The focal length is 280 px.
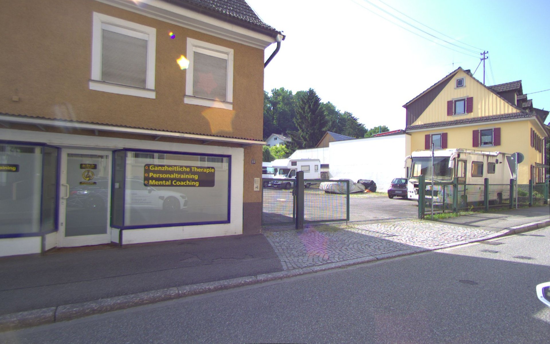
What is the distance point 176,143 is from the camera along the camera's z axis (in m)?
6.71

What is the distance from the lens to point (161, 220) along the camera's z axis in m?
6.60

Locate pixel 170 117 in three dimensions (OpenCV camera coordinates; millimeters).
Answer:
(-2493, -1271, 6616)

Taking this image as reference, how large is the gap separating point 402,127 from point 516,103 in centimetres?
909

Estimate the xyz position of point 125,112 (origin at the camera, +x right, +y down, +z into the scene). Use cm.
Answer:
(-332, -129, 616)

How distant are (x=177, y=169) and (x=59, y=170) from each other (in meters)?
2.35

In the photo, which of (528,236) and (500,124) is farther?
(500,124)

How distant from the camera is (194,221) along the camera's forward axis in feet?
22.7

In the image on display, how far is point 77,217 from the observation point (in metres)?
6.17

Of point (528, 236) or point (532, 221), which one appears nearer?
point (528, 236)

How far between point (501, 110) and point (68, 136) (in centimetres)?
2678

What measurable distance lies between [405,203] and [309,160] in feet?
47.7

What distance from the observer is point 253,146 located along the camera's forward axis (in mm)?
7840

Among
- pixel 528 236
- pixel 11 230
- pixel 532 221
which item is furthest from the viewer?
pixel 532 221

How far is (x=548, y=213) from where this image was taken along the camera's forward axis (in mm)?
12569

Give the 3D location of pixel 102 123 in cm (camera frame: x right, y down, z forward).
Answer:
(-357, -99, 578)

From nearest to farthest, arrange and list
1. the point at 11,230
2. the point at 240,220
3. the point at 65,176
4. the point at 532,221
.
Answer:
the point at 11,230 → the point at 65,176 → the point at 240,220 → the point at 532,221

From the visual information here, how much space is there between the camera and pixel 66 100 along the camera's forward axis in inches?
221

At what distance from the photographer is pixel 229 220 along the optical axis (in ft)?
24.4

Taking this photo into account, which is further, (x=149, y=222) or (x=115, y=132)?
(x=149, y=222)

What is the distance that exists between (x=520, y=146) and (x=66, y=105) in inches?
1049

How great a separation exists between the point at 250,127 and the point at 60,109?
13.7 ft

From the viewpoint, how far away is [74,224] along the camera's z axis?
608 cm
